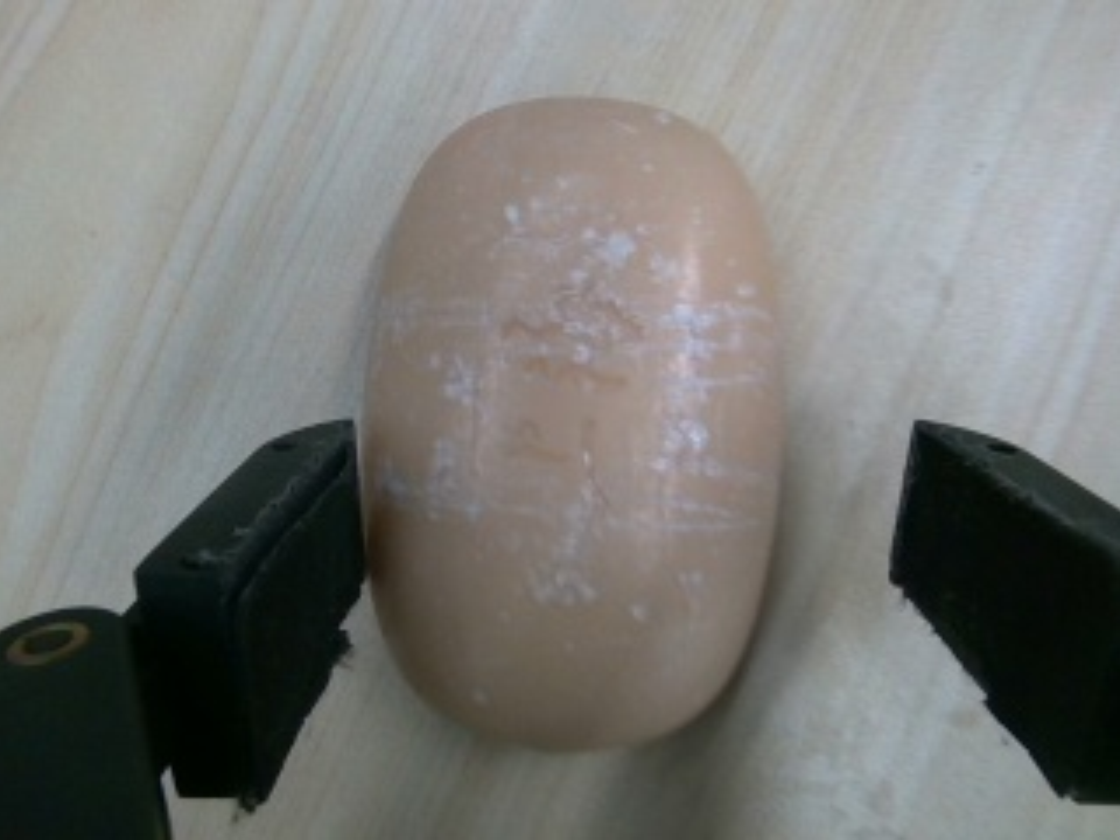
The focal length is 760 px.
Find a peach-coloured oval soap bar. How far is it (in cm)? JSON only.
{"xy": [572, 411], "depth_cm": 9.7}
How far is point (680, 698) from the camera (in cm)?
10.1
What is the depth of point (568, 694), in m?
0.098
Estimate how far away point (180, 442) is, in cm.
12.7
